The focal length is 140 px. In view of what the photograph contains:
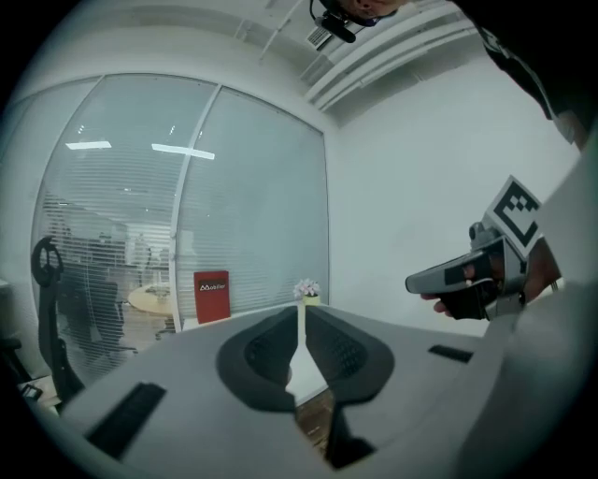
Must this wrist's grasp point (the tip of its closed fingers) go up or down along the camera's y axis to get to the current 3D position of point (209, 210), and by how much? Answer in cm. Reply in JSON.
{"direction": "up", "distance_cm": 20.1}

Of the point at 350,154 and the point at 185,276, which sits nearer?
the point at 185,276

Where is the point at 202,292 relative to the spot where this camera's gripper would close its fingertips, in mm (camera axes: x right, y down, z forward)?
(-469, 199, 448)

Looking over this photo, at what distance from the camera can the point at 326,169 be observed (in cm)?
124.6

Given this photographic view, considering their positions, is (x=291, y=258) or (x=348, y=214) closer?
(x=291, y=258)

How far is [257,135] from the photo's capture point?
85.9cm

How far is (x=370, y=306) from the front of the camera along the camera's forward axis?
3.053 feet

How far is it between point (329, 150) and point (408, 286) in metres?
1.540

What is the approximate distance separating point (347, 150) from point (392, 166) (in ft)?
1.954

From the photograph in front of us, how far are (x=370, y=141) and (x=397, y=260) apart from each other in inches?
44.09

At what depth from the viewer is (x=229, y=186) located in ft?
2.434

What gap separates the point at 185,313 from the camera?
1.809ft

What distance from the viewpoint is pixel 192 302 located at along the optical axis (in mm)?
581

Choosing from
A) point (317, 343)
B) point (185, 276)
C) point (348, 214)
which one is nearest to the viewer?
point (317, 343)

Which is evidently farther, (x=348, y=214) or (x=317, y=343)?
(x=348, y=214)

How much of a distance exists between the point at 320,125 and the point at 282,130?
1.922 feet

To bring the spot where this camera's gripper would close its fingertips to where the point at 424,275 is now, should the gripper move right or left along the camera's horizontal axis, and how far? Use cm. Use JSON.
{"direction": "right", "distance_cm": 12.8}

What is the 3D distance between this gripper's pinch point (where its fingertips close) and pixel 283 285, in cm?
85.1

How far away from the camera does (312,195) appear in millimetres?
1125

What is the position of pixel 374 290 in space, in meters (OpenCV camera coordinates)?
(0.542, 0.385, 0.939)

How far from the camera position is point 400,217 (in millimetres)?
879

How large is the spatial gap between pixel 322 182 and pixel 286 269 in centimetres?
82.2

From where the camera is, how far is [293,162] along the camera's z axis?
3.397 ft

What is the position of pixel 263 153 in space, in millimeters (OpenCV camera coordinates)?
(-258, -593, 885)

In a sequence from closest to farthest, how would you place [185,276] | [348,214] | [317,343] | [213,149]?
[317,343]
[185,276]
[213,149]
[348,214]

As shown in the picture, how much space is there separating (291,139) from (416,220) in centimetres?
113.7

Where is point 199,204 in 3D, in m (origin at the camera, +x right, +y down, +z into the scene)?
(-0.536, -0.180, 0.642)
